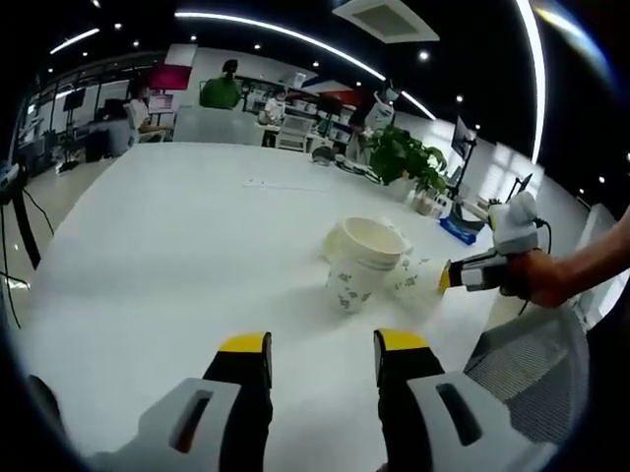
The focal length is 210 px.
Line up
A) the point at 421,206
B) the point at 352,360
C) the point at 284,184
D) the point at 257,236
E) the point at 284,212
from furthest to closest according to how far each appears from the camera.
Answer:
1. the point at 421,206
2. the point at 284,184
3. the point at 284,212
4. the point at 257,236
5. the point at 352,360

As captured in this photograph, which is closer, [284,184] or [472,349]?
[472,349]

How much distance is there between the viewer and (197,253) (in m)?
0.255

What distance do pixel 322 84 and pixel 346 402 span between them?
6.548 meters

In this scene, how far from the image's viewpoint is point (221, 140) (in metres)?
0.918

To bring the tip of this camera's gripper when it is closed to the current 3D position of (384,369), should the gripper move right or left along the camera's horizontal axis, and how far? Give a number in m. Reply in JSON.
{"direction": "right", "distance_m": 0.029}

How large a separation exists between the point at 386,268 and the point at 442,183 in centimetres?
76.8

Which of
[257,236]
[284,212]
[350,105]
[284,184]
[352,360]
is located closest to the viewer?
[352,360]

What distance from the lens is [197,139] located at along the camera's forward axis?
2.750 ft

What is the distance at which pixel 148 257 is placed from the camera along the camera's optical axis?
0.694 ft

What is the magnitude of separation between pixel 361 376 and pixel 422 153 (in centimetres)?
80.4

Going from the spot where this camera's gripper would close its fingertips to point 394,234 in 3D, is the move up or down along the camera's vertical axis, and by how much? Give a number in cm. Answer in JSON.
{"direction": "up", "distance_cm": 5.2}

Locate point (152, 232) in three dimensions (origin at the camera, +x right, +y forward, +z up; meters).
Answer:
(-0.266, 0.252, 0.006)

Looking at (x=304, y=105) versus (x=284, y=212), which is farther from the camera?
(x=304, y=105)

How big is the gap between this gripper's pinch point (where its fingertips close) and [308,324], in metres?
0.106

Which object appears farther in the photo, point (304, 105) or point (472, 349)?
point (304, 105)

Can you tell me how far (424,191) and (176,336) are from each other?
91.0cm

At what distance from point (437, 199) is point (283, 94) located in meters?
4.946

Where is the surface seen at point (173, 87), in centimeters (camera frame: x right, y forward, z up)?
(-190.1, 165.6, 194.1)

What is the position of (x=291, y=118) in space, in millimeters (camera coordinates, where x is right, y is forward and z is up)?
(-416, 2730, 1750)

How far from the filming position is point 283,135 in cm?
279.5

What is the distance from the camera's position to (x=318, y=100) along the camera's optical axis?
367.3cm

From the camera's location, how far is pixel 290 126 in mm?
2786

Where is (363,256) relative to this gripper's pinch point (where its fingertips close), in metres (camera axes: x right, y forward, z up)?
(0.046, 0.076, 0.031)

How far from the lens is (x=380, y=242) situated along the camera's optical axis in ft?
0.793

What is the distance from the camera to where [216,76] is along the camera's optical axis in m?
3.209

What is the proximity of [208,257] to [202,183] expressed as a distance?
28.5 cm
